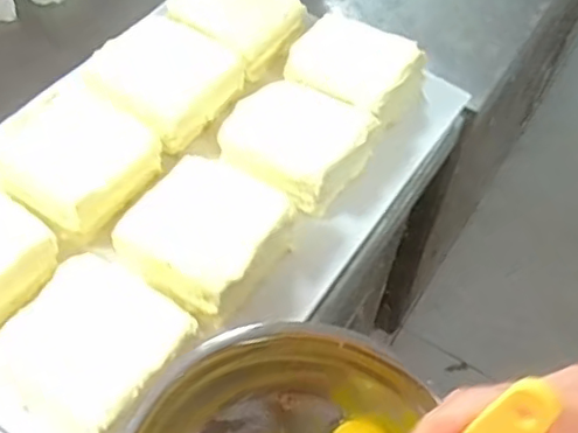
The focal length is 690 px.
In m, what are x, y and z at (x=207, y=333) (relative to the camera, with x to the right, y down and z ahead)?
(-0.070, 0.100, 0.596)

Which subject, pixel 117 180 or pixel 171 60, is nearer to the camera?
pixel 117 180

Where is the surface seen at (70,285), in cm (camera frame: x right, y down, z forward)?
(-18.1, 5.7, 57.7)

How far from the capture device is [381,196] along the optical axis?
2.330 feet

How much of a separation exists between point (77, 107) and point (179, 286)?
0.702 feet

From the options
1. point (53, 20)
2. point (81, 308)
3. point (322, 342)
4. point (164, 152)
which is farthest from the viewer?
point (53, 20)

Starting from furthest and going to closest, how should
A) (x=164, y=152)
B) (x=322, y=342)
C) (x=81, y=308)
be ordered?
(x=164, y=152)
(x=81, y=308)
(x=322, y=342)

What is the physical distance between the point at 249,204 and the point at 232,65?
18.6cm

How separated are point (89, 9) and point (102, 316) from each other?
47.9 cm

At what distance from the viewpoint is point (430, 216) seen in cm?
100.6

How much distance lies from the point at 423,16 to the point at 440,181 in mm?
220

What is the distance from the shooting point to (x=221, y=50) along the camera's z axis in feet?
2.402

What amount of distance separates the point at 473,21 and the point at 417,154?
25.9 centimetres

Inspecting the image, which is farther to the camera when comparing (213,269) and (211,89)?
(211,89)

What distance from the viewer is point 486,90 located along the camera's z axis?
32.69 inches

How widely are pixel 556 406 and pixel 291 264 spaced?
17.43 inches

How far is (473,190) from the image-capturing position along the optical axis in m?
1.587

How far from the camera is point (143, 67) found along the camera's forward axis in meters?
0.709

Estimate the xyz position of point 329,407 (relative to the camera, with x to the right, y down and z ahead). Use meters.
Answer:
(0.024, 0.114, 0.412)

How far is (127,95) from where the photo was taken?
2.256 feet

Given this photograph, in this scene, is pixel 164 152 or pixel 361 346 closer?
pixel 361 346

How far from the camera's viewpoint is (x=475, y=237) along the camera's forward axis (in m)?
1.616

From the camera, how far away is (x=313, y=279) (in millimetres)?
649
